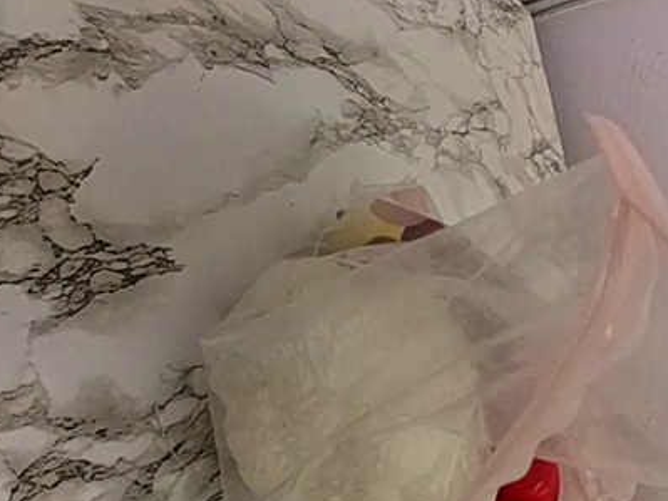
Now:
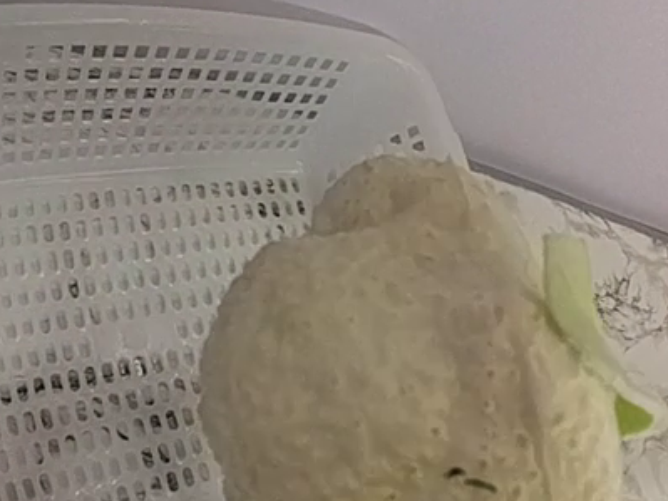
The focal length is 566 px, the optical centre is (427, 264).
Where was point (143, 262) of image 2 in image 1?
out of view
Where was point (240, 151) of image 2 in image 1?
out of view
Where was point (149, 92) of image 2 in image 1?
out of view
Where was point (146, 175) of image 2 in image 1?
out of view
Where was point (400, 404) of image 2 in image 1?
moved
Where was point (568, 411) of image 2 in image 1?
moved
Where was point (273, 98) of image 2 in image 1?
out of view
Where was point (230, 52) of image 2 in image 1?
out of view
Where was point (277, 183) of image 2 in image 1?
out of view
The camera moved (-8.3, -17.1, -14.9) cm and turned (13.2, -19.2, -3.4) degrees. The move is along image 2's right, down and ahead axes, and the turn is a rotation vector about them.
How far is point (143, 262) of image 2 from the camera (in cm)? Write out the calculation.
Same point in image 1: out of view, so can't triangulate
Depth ≈ 28.7 cm
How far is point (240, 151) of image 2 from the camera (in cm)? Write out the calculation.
Same point in image 1: out of view, so can't triangulate
Depth ≈ 33.1 cm
